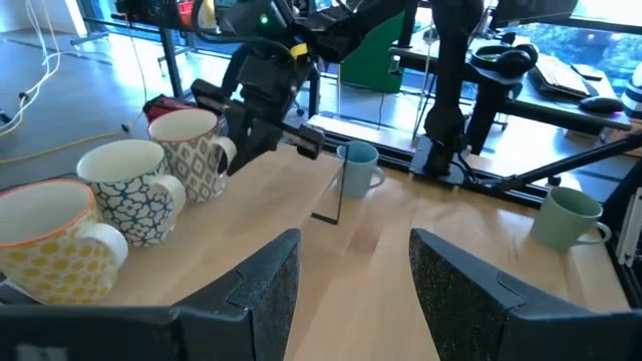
Input: Figure out whether the grey-patterned mug at x=184, y=130 lies left or right of the hand. Tell me briefly.
Output: Left, that's it.
Input: How far forward along the gripper's pointing direction does the grey-patterned mug at x=184, y=130 sit relative to the gripper's fingertips? Tell me briefly.
Output: 31.3 centimetres in the pointing direction.
